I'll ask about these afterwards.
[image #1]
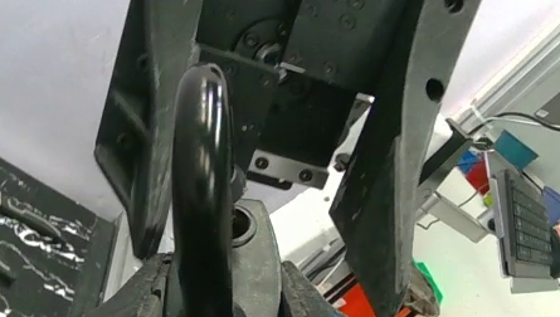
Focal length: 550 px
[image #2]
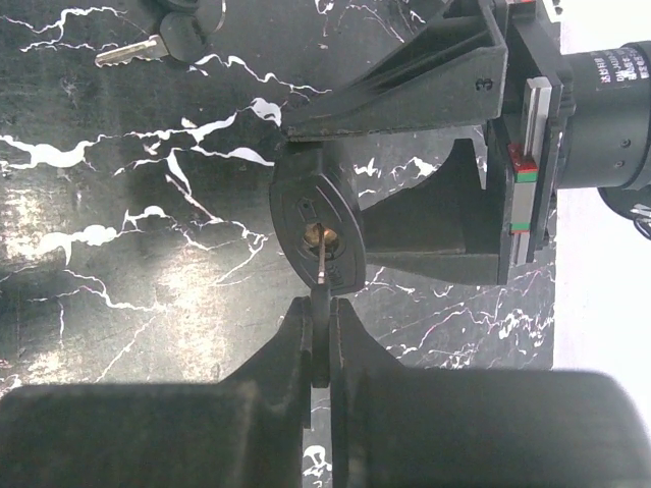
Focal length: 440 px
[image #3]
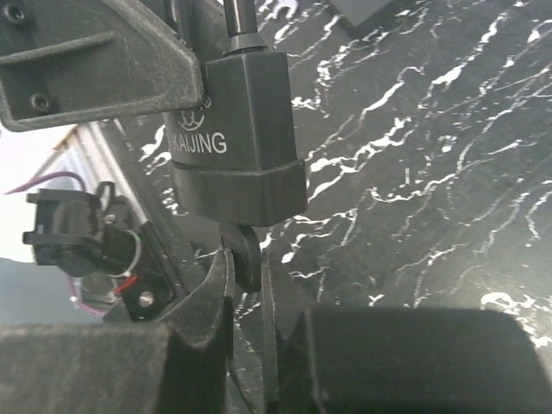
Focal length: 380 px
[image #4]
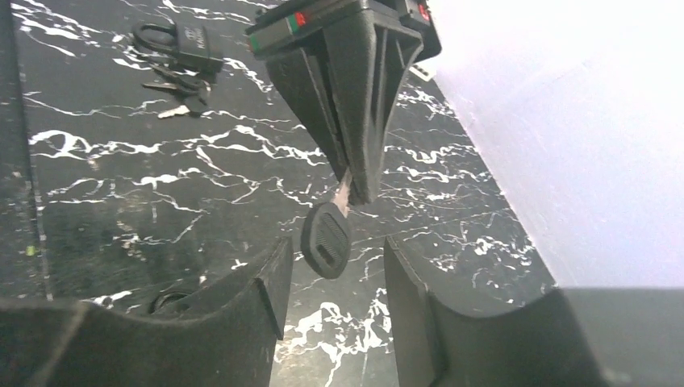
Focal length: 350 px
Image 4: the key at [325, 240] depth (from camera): 13.4 cm.
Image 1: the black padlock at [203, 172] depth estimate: 8.4 cm.
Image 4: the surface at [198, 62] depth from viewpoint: 38.5 cm.
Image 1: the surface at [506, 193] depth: 74.8 cm.
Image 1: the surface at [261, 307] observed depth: 11.1 cm.
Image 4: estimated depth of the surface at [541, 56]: 62.9 cm.
